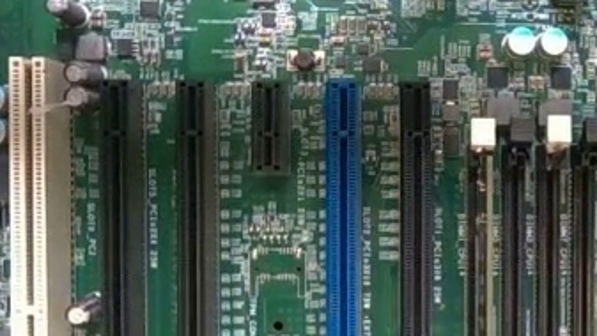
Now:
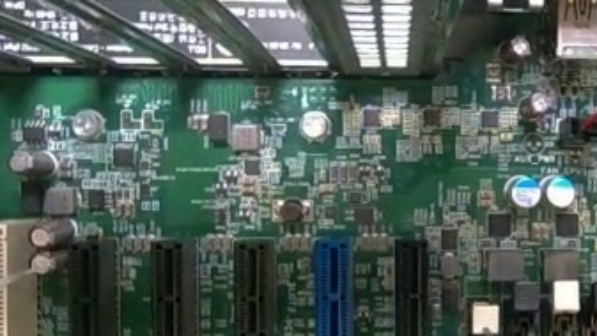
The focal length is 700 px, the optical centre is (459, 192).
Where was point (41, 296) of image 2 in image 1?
[74, 137]
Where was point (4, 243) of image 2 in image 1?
[42, 74]
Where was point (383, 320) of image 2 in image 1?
[389, 164]
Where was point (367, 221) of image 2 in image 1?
[374, 71]
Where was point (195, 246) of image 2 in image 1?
[215, 92]
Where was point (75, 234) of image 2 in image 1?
[105, 77]
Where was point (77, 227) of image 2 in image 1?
[106, 73]
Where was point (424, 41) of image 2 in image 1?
out of view
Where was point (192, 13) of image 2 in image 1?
out of view
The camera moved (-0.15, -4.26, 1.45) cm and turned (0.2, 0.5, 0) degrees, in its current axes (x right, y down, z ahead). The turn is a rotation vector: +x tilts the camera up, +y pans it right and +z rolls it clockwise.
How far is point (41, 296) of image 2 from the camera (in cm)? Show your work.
Match in image 1: (74, 137)
Lens distortion: small
Corrected for the turn = (74, 137) rotated by (-0.2, -0.5, 0) degrees = (66, 139)
Shift in y = 139 - 296 = -157 px
Pixels from centre = 139 - 192 = -53 px
Depth = (focal length * move down - pixels from centre * move ahead) / shift = (700 * (-4.26) - (-53) * 1.45) / (-157) = (-2982 - (-76.85)) / (-157) = -2905.15 / (-157) = 18.5 cm
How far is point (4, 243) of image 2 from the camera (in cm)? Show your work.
Match in image 1: (42, 74)
Lens distortion: small
Corrected for the turn = (42, 74) rotated by (-0.2, -0.5, 0) degrees = (34, 76)
Shift in y = 76 - 243 = -167 px
Pixels from centre = 76 - 192 = -116 px
Depth = (focal length * move down - pixels from centre * move ahead) / shift = (700 * (-4.26) - (-116) * 1.45) / (-167) = (-2982 - (-168.2)) / (-167) = -2813.8 / (-167) = 16.8 cm
